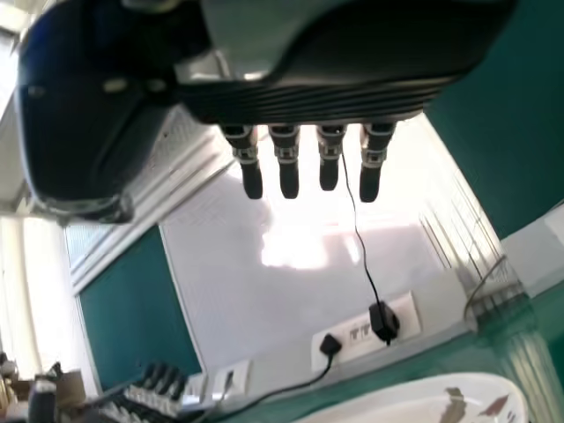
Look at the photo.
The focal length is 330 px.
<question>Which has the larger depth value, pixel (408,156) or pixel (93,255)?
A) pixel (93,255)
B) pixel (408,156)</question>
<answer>A</answer>
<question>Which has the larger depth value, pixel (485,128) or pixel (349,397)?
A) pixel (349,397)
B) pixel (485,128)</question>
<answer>B</answer>
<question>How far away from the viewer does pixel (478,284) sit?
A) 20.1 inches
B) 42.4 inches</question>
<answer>A</answer>
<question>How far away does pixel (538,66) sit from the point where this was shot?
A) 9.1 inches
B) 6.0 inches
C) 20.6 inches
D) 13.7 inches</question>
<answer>C</answer>
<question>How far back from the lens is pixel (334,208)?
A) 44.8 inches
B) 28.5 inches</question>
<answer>B</answer>
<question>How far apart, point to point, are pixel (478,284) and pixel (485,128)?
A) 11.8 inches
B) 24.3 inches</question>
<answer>A</answer>
